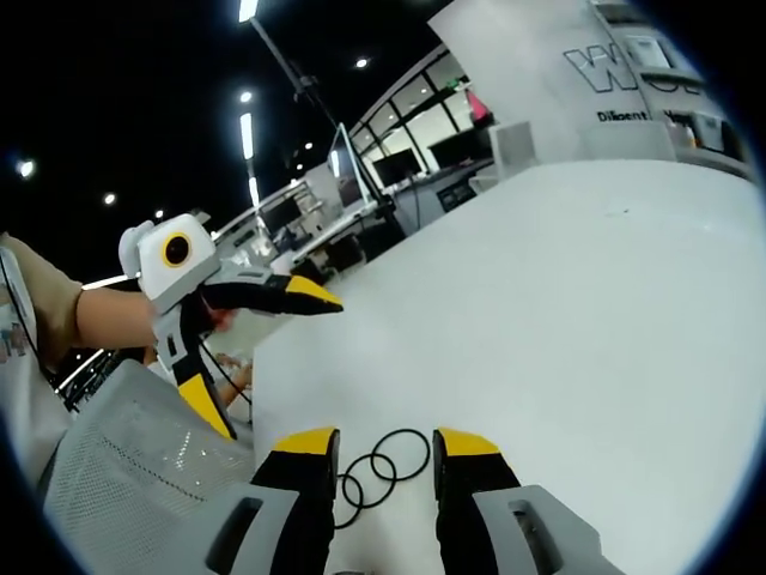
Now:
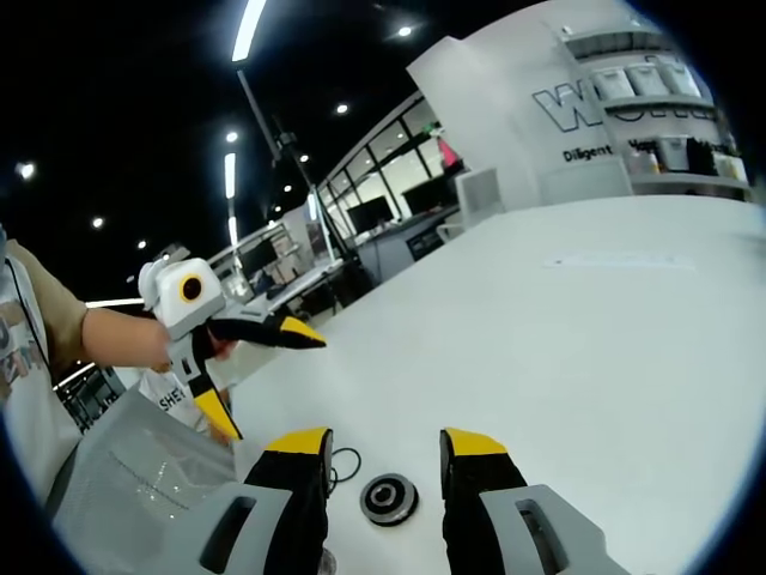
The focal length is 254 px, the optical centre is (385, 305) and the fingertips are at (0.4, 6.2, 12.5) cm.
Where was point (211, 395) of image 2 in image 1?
[197, 382]
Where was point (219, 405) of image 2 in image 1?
[206, 395]
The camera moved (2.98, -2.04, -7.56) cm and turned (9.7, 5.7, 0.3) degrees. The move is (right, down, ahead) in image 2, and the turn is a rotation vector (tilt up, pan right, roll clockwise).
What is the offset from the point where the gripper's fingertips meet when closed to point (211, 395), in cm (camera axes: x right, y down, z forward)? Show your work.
Match in image 1: (197, 382)
Lens distortion: large, but it has little effect on this depth
Corrected for the turn = (197, 382) rotated by (-9.7, -5.7, -0.3) degrees = (139, 443)
Shift in x = 139 - 211 = -72 px
Pixels from centre = 139 - 385 = -246 px
Depth = (focal length · move right - pixels from centre · move ahead) / shift = (254 · 2.98 - (-246) · (-7.56)) / (-72) = (756.92 - 1859.76) / (-72) = -1102.84 / (-72) = 15.3 cm
Right of the camera ≈ -13.5 cm
Down from the camera ≈ 7.0 cm
Offset = (right, down, depth) - fingertips = (-13.5, 7.0, 15.3) - (0.4, 6.2, 12.5) = (-13.9, 0.8, 2.8) cm
Would the fingertips close on that exact spot? no
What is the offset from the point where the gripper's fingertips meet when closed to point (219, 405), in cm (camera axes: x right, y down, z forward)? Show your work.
Match in image 1: (206, 395)
Lens distortion: large, but it has little effect on this depth
Corrected for the turn = (206, 395) rotated by (-9.7, -5.7, -0.3) degrees = (148, 459)
Shift in x = 148 - 219 = -71 px
Pixels from centre = 148 - 385 = -237 px
Depth = (focal length · move right - pixels from centre · move ahead) / shift = (254 · 2.98 - (-237) · (-7.56)) / (-71) = (756.92 - 1791.72) / (-71) = -1034.8 / (-71) = 14.6 cm
Right of the camera ≈ -12.1 cm
Down from the camera ≈ 7.4 cm
Offset = (right, down, depth) - fingertips = (-12.1, 7.4, 14.6) - (0.4, 6.2, 12.5) = (-12.5, 1.2, 2.1) cm
Would the fingertips close on that exact spot? no
